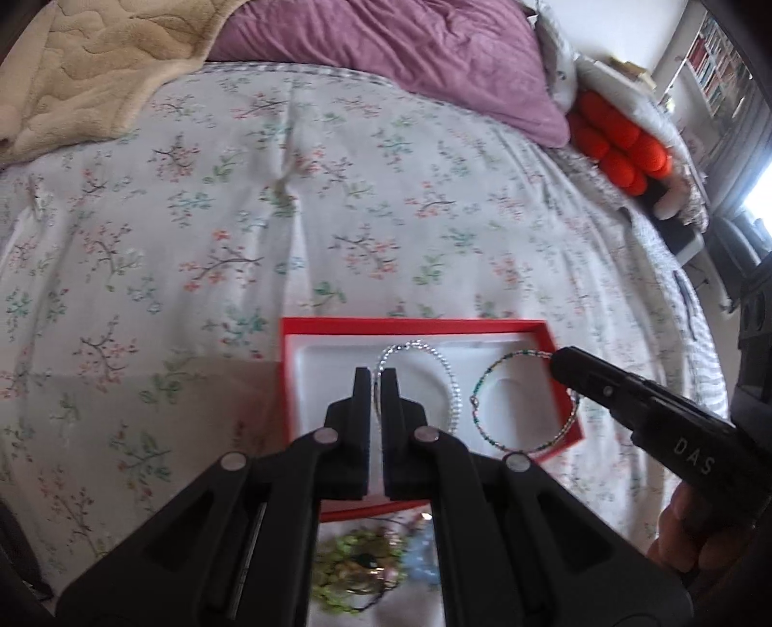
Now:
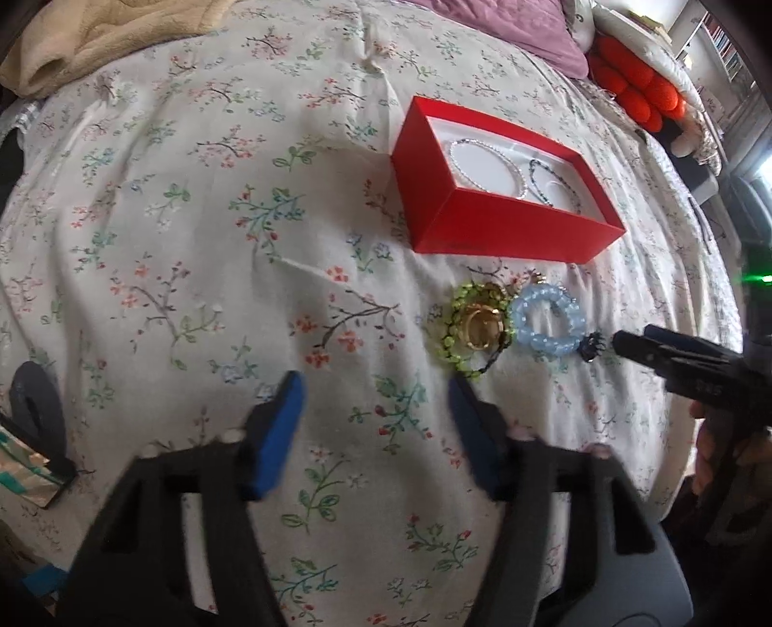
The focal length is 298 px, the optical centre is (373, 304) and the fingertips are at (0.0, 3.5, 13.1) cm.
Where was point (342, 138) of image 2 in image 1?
[215, 353]
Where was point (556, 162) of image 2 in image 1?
[509, 342]
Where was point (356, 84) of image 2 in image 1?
[254, 236]
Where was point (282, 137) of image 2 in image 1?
[153, 346]
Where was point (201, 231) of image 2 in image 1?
[91, 465]
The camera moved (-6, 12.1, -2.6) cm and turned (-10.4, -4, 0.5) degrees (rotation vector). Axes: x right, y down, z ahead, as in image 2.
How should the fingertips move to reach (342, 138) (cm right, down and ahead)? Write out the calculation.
Same point in image 1: (215, 353)
Lens distortion: too large to triangulate
Depth by eye ≈ 19.3 cm
Right of the camera ≈ -2.2 cm
Down from the camera ≈ -12.1 cm
Offset = (right, down, depth) − fingertips = (-2.2, -12.1, 19.3) − (0.0, 3.5, 13.1) = (-2.2, -15.6, 6.2) cm
Is that point where the fingertips would close? no
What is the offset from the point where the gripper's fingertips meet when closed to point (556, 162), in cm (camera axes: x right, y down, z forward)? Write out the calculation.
Same point in image 1: (509, 342)
Lens distortion: too large to triangulate
Depth by eye ≈ 21.0 cm
Right of the camera ≈ 16.6 cm
Down from the camera ≈ -12.9 cm
Offset = (right, down, depth) − fingertips = (16.6, -12.9, 21.0) − (0.0, 3.5, 13.1) = (16.6, -16.4, 7.9) cm
Is that point where the fingertips would close? no
